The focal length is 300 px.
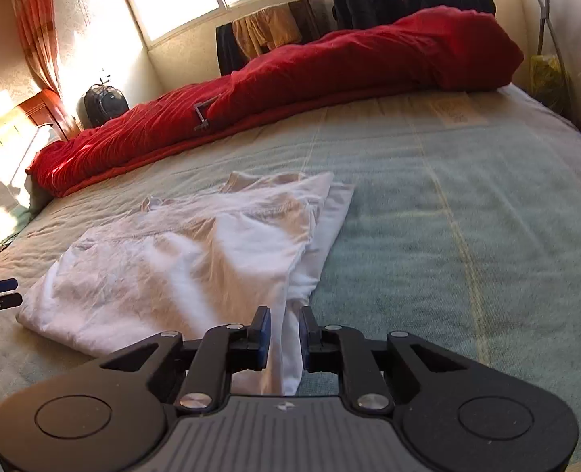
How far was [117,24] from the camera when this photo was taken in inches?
68.09

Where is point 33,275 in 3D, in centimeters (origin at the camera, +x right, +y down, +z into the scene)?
(-54.5, 7.9, 46.1)

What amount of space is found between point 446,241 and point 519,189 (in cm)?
12.2

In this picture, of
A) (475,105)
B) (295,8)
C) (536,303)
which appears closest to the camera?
(536,303)

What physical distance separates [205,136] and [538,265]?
2.308ft

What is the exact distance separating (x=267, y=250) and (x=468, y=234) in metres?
0.17

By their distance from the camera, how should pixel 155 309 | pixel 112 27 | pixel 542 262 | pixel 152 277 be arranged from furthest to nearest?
pixel 112 27
pixel 152 277
pixel 155 309
pixel 542 262

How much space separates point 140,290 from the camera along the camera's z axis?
0.28 m

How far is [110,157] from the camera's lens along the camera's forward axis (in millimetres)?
814

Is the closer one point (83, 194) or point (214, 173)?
point (214, 173)

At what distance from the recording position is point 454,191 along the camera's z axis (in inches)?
10.65

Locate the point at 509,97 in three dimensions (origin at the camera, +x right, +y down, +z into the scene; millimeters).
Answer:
(443, -283, 440)

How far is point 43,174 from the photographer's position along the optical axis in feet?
3.20

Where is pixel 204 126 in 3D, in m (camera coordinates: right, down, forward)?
(-0.207, -0.267, 0.673)

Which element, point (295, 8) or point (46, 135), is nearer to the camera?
point (46, 135)

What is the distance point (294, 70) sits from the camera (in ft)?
1.87

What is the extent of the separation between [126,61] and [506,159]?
2.63 meters

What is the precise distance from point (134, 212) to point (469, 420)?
0.53 meters

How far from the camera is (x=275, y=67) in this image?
1.927 ft

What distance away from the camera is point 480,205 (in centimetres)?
24.4

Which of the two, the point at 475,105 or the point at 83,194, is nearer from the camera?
the point at 475,105

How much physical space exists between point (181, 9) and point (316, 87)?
222.8 centimetres

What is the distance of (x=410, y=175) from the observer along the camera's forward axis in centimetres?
31.5
